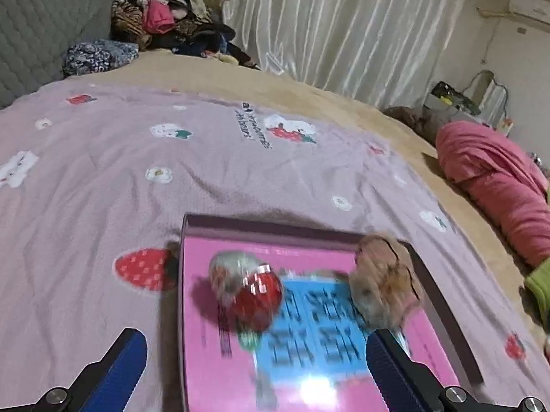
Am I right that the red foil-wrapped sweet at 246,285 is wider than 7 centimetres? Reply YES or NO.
NO

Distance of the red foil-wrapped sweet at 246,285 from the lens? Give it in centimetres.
23.8

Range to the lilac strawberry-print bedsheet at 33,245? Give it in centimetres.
23.8

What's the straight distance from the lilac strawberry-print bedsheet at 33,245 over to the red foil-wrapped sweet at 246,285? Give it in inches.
8.4

